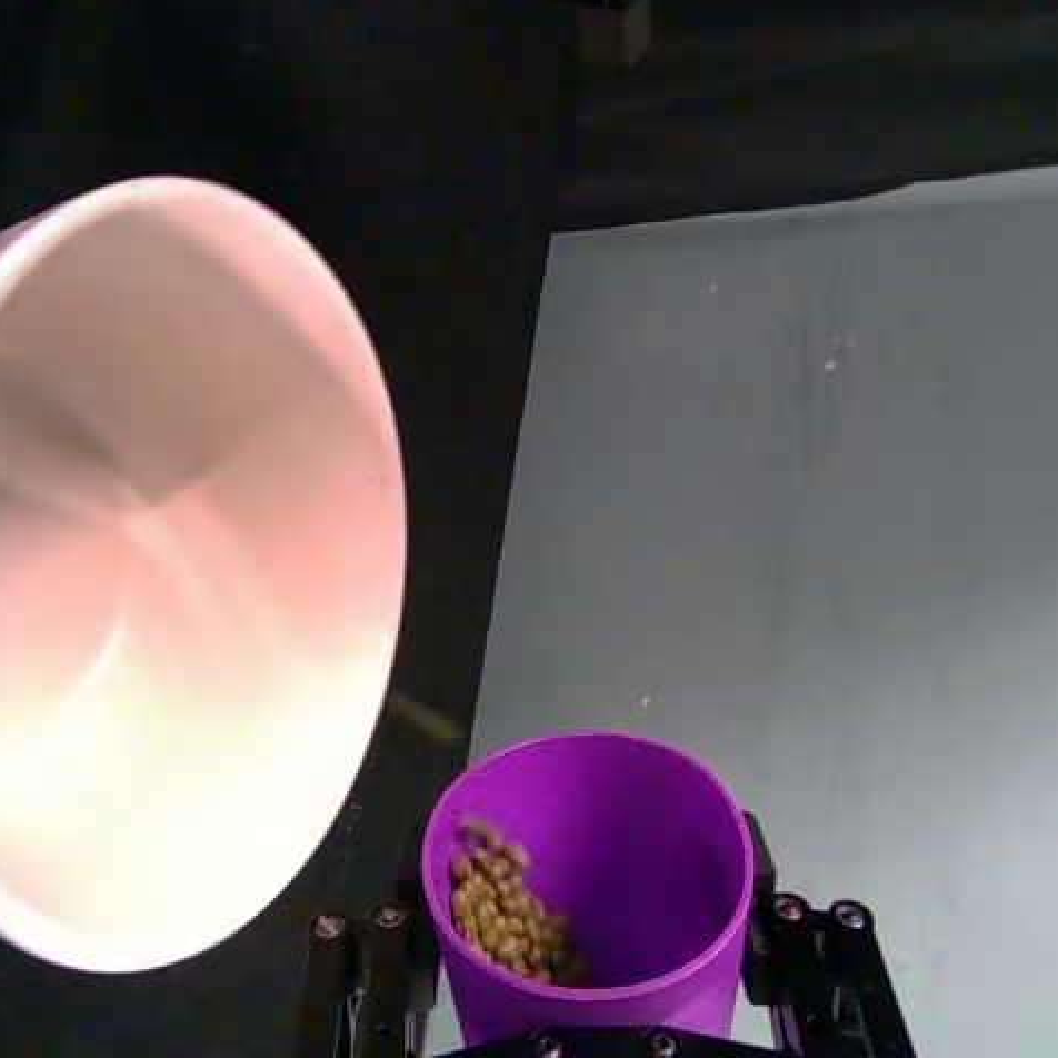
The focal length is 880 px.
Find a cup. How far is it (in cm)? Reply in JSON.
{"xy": [110, 478], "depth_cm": 20.5}
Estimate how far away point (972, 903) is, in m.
0.628
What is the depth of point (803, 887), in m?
0.662
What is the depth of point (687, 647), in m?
0.733
